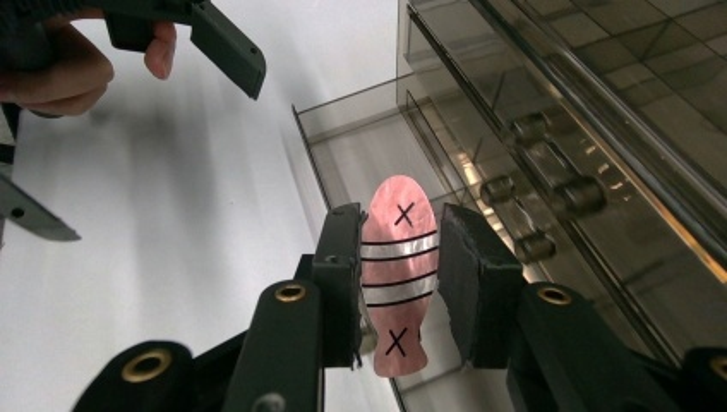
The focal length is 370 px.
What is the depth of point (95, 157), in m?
0.234
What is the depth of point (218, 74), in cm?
26.5
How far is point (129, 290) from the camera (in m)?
0.189
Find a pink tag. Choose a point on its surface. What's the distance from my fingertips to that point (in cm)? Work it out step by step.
Where the fingertips would meet: pixel (392, 227), depth ~ 11.2 cm
Pink tag: pixel (400, 236), depth ~ 9.2 cm
Forward = object depth - fingertip depth = 9.2 - 11.2 = -2.0 cm
Right of the fingertips ~ 0.0 cm
Down from the fingertips ~ 0.1 cm
Distance = sqrt(forward**2 + right**2 + down**2) = sqrt((-2.0)**2 + 0.0**2 + 0.1**2) = 2.0 cm
